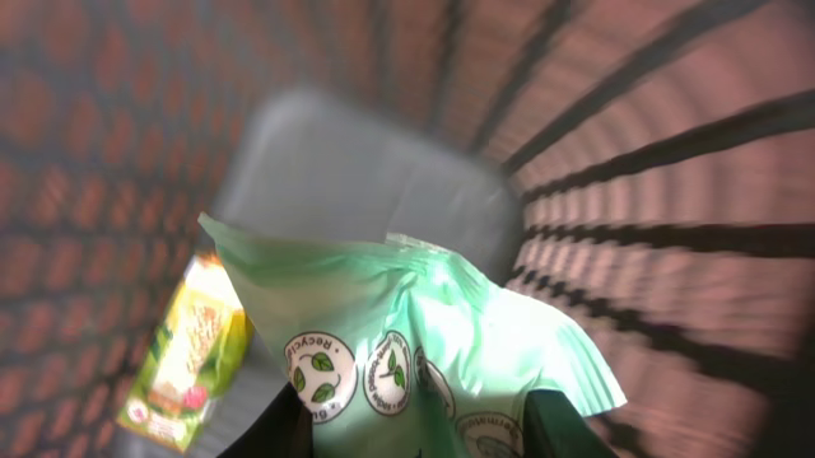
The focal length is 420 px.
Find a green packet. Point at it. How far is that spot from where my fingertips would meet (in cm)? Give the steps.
Where the fingertips would meet: at (405, 376), depth: about 9.5 cm
Green packet: at (194, 358), depth: about 28.7 cm
Ahead = object depth - fingertip depth = 28.7 - 9.5 = 19.2 cm
Right of the fingertips: about -14.9 cm
Down from the fingertips: about 5.6 cm
Straight-line distance = sqrt(ahead^2 + right^2 + down^2) = sqrt(19.2^2 + (-14.9)^2 + 5.6^2) = 24.9 cm
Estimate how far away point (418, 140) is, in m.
0.319
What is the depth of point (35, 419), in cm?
23.9
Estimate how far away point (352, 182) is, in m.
0.324
